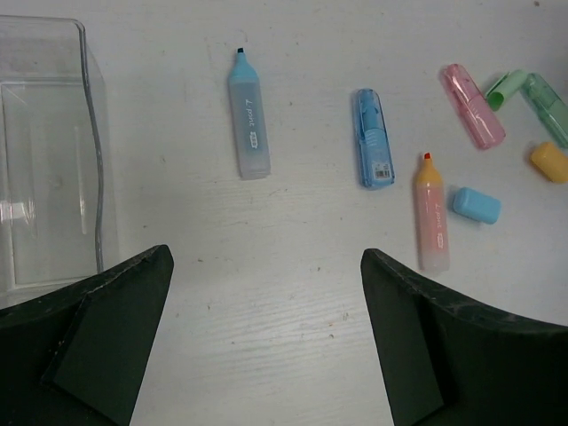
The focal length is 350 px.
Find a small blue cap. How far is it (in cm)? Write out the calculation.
Location: (472, 204)
Opposite edges: (454, 197), (499, 214)
Span in pixels = sqrt((499 - 454)^2 + (214 - 197)^2) = 48 px
Real span: about 4.4 cm
Depth = focal length * real span / span in pixels = 350 * 4.4 / 48 = 32.1 cm
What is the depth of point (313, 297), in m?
0.281
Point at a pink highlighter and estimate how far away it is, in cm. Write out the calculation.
Location: (480, 120)
Opposite edges: (449, 65), (494, 146)
Span in pixels = sqrt((494 - 449)^2 + (146 - 65)^2) = 93 px
Real span: about 8.5 cm
Depth = focal length * real span / span in pixels = 350 * 8.5 / 93 = 32.0 cm
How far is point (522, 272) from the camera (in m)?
0.329
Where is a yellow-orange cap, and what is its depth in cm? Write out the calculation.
Location: (547, 157)
Opposite edges: (544, 172), (563, 154)
Span in pixels = sqrt((563 - 544)^2 + (172 - 154)^2) = 26 px
Real span: about 2.4 cm
Depth = focal length * real span / span in pixels = 350 * 2.4 / 26 = 32.3 cm
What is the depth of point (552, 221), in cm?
34.2
